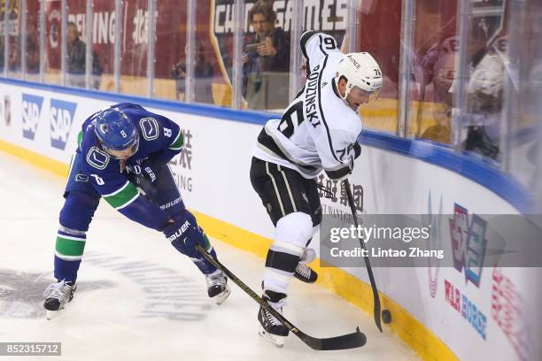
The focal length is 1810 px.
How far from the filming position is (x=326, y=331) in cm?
792

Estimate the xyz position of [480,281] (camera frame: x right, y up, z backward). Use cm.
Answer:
(69, -34, -598)

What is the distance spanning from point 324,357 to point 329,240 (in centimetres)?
233

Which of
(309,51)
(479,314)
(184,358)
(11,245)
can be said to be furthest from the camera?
(11,245)

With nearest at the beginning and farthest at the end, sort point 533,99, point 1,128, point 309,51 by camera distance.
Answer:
point 533,99
point 309,51
point 1,128

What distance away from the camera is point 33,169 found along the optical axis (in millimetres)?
18109

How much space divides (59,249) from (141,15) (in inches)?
273

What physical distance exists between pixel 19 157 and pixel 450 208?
13373 millimetres

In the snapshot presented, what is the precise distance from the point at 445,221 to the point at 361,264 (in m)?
1.79

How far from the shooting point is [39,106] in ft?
61.1

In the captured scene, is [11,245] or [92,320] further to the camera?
[11,245]

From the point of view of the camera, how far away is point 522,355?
4715mm

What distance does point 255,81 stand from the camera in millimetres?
11641

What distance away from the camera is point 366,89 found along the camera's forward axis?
723 centimetres

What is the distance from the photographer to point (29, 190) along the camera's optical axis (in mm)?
15516

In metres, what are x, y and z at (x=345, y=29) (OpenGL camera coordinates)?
(0.39, 0.79, -9.46)

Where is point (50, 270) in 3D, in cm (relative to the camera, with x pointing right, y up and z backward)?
(-120, -49, -989)

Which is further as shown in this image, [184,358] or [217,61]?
[217,61]

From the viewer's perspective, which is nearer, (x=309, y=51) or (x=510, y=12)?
(x=510, y=12)

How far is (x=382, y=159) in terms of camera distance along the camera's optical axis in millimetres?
8414

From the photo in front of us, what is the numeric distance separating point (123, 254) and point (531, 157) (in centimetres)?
626

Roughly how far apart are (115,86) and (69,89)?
151cm

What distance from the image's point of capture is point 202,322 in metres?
8.06
